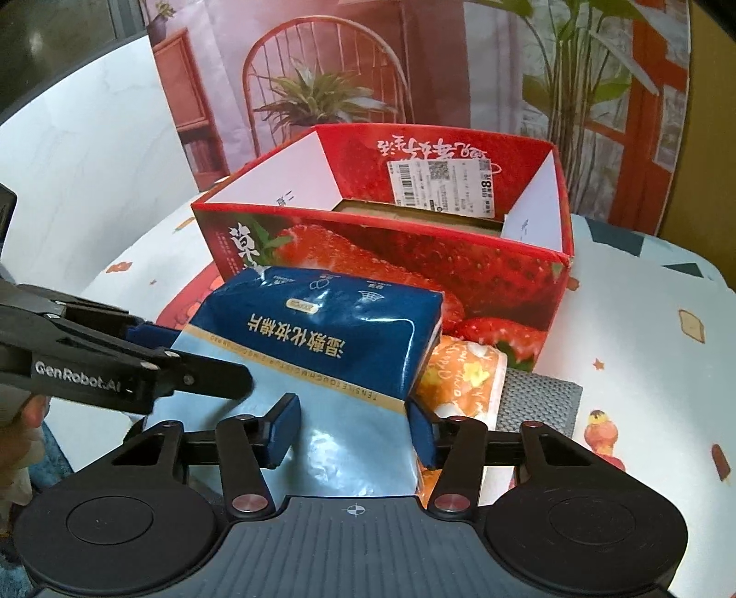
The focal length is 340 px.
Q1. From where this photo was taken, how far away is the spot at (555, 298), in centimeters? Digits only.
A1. 18.5

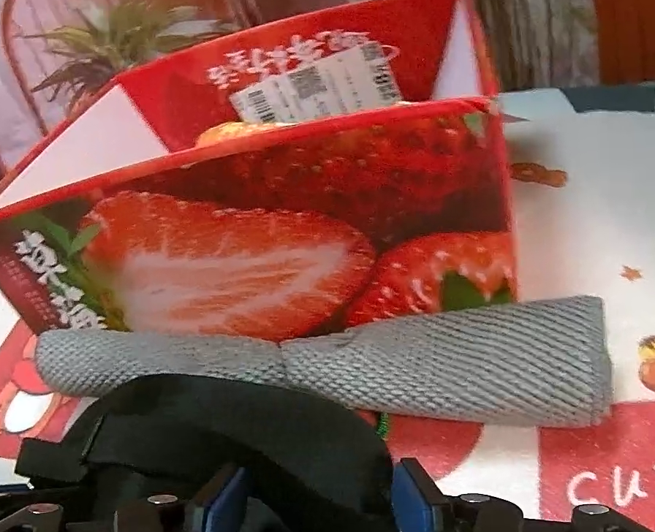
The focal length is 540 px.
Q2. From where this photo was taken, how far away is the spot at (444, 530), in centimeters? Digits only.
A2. 9.0

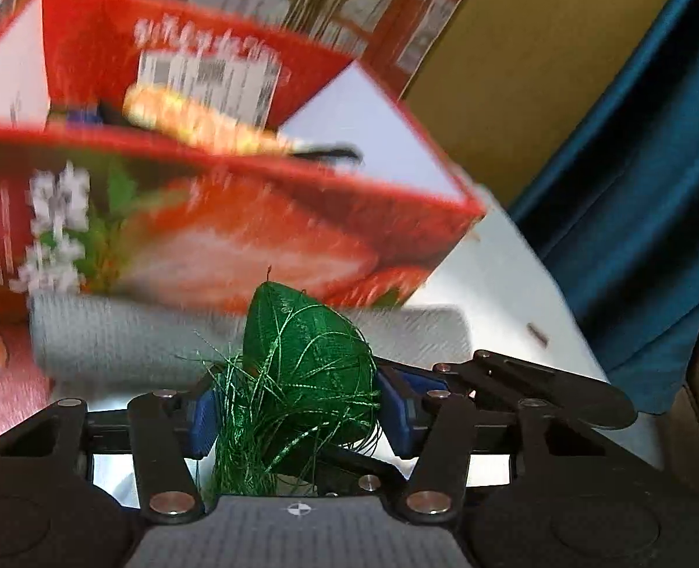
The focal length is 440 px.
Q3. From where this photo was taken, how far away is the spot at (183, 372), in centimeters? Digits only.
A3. 19.4

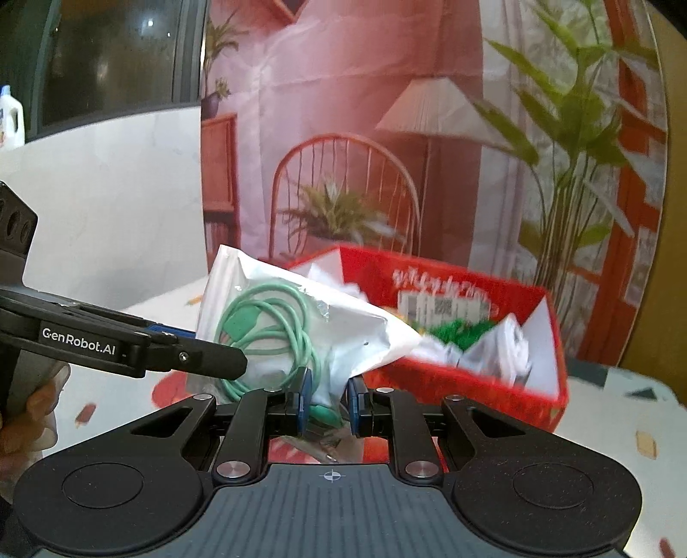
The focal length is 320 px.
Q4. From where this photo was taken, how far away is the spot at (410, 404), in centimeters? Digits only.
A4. 8.5

